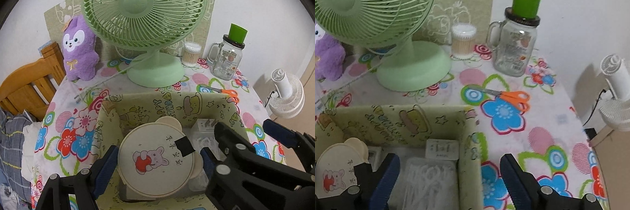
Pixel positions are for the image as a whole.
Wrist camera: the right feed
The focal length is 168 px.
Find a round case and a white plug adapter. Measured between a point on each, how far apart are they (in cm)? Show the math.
Round case: pixel (334, 174), depth ~ 12.0 cm
White plug adapter: pixel (442, 149), depth ~ 19.6 cm
Gap across the image ~ 10.0 cm
Depth gap = 19.6 - 12.0 = 7.6 cm
Straight-line distance = sqrt(gap across the image**2 + depth gap**2) = sqrt(10.0**2 + 7.6**2) = 12.6 cm
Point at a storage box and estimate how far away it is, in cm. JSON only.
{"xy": [396, 122], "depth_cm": 19.2}
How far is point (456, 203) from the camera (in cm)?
16.9
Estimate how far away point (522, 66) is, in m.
0.32
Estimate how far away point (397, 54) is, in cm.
33.2
